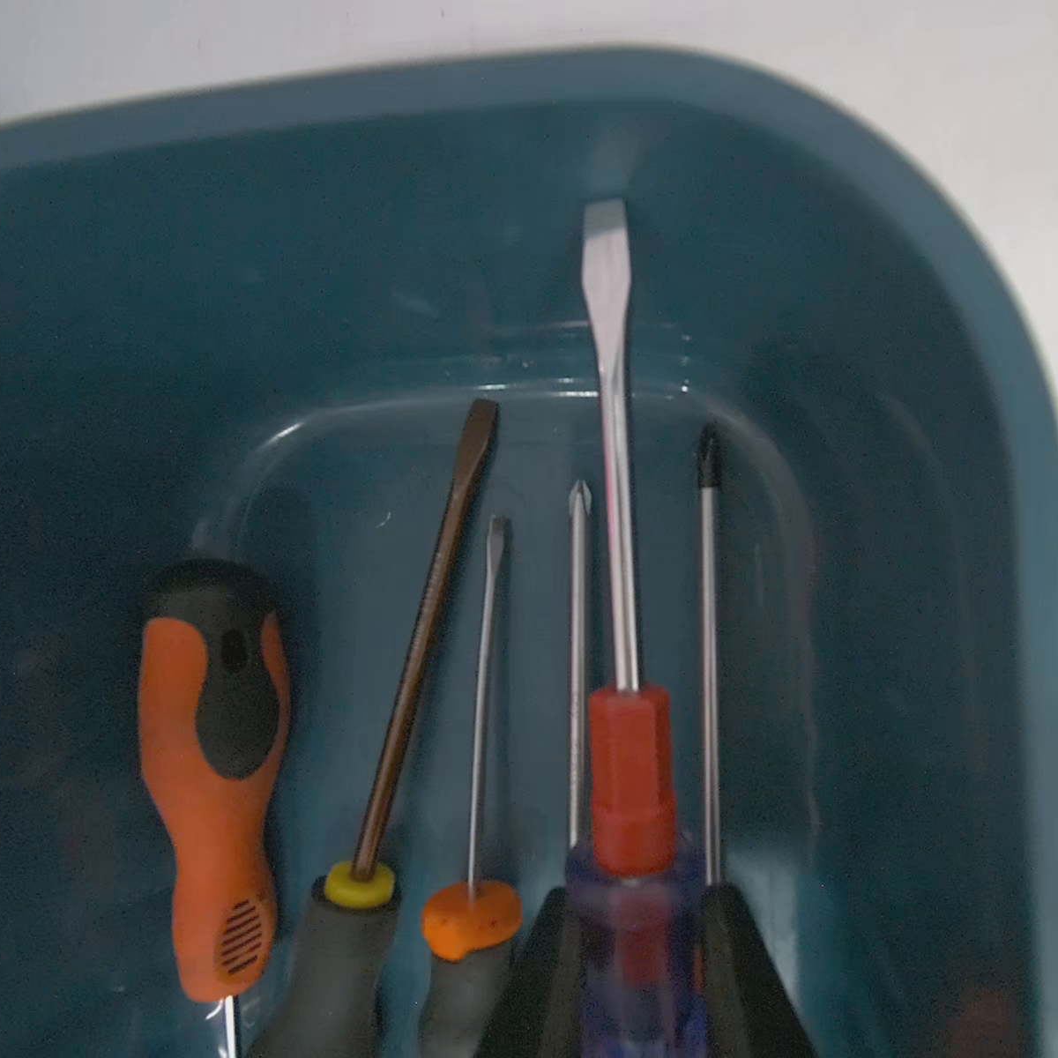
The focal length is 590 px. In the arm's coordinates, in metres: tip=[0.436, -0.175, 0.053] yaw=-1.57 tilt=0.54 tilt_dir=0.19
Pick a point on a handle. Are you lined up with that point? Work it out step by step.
Handle: pixel (215, 677)
Going straight down, the gripper lands at: (625, 820)
Gap right in the image ≈ -0.080 m
Gap up in the image ≈ 0.030 m
Image right, in the arm's axes = (cos(yaw), sin(yaw)) = (cos(-1.57), sin(-1.57)) = (0.001, -1.000)
Image up, in the arm's axes = (-sin(yaw), cos(yaw)) = (1.000, 0.001)
Move = gap right × image right + gap up × image up = -0.080 × (0.001, -1.000) + 0.030 × (1.000, 0.001) = (0.030, 0.080) m
Goal = tip + move = (0.436, -0.175) + (0.030, 0.080) = (0.466, -0.095) m
Length of the move = √(0.030² + 0.080²) = 0.085 m
Lined up (within 0.02 m)? 0.085 ≥ 0.02, so no
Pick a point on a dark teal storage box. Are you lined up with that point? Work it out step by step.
Dark teal storage box: pixel (156, 332)
Going straight down, the gripper lands at: (625, 820)
Gap right in the image ≈ -0.076 m
Gap up in the image ≈ 0.087 m
Image right, in the arm's axes = (cos(yaw), sin(yaw)) = (cos(-1.57), sin(-1.57)) = (0.001, -1.000)
Image up, in the arm's axes = (-sin(yaw), cos(yaw)) = (1.000, 0.001)
Move = gap right × image right + gap up × image up = -0.076 × (0.001, -1.000) + 0.087 × (1.000, 0.001) = (0.087, 0.076) m
Goal = tip + move = (0.436, -0.175) + (0.087, 0.076) = (0.523, -0.099) m
Length of the move = √(0.087² + 0.076²) = 0.116 m
Lined up (within 0.02 m)? 0.116 ≥ 0.02, so no
